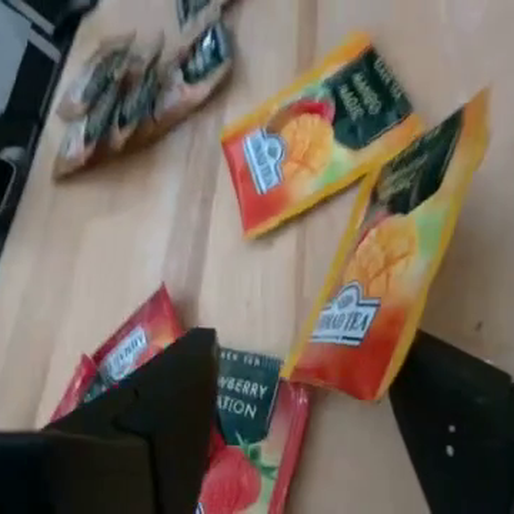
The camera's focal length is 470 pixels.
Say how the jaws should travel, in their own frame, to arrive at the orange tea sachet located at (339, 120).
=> Move the gripper 2.0 cm to the right, 4.3 cm up and 8.6 cm forward.
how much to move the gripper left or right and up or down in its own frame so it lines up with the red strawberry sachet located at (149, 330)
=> To center the red strawberry sachet located at (149, 330) on the tool axis, the gripper moves 5.3 cm to the left and 3.4 cm down.
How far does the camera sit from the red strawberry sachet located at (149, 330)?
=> Depth: 18.2 cm.
